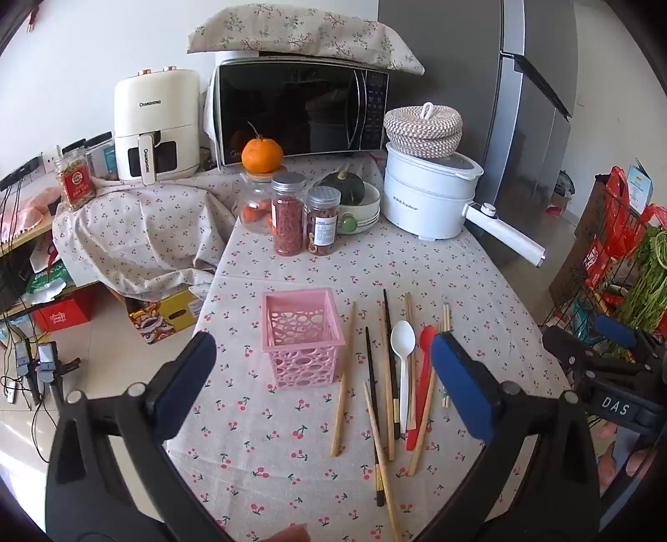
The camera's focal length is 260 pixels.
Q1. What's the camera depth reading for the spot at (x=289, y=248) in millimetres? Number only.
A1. 468

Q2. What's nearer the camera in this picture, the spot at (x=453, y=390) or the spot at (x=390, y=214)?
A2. spot at (x=453, y=390)

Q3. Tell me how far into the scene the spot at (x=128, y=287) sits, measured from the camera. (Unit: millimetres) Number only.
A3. 527

